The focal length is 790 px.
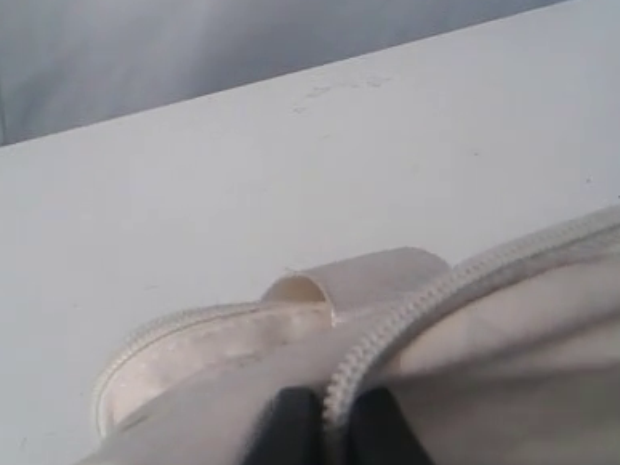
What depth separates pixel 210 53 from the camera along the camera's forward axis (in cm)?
59.8

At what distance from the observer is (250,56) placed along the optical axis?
24.42 inches

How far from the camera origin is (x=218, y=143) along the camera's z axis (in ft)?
1.690

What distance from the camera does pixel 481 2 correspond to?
746mm

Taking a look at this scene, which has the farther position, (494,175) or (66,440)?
(494,175)

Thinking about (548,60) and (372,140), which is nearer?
(372,140)

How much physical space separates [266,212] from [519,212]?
159 mm

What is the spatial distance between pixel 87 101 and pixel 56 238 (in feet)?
0.576

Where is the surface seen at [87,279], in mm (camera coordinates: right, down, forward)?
(-115, 24, 411)

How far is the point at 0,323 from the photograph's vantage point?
384 millimetres

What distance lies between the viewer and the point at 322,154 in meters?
0.518

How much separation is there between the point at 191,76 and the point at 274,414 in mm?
524

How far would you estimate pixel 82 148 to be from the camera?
49.1 cm

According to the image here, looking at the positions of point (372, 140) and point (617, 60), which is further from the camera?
point (617, 60)

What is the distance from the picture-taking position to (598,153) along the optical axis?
1.822 feet

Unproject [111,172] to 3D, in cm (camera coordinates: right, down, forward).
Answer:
(-12.0, -3.6, 47.8)

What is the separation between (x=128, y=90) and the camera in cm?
58.5

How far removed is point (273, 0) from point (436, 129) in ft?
0.526

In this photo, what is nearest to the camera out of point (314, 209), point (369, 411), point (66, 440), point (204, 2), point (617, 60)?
point (369, 411)

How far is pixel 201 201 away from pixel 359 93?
173mm

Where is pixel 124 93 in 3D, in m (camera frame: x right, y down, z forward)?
(-0.137, -0.102, 0.585)

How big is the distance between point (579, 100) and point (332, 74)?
19.2 centimetres

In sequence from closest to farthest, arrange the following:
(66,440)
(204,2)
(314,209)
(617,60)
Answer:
1. (66,440)
2. (314,209)
3. (204,2)
4. (617,60)
